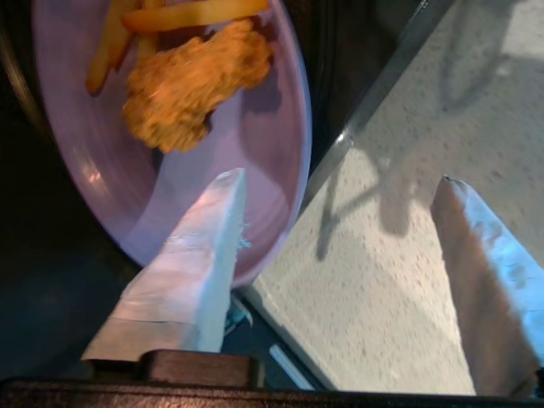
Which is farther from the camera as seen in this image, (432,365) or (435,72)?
(432,365)

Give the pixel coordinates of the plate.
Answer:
(269, 141)

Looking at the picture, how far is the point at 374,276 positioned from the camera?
237 mm

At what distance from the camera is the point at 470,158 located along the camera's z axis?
181 mm

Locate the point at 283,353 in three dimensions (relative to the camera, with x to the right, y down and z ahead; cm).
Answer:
(1.0, 12.7, 30.9)

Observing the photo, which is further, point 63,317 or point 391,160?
point 63,317

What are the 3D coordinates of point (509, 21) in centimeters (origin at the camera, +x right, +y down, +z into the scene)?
(10.7, -8.2, 15.4)

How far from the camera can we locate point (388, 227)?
22.1cm

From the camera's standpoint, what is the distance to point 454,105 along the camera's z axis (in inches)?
7.03

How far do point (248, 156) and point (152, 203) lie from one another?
0.065m

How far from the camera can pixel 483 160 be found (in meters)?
0.178

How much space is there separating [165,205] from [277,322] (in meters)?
0.146

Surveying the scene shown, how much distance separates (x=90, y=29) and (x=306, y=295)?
0.733 feet

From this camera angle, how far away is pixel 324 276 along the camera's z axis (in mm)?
262

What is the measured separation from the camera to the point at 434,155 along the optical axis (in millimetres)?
191

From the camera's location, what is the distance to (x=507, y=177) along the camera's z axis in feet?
0.568

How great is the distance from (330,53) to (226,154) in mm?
82
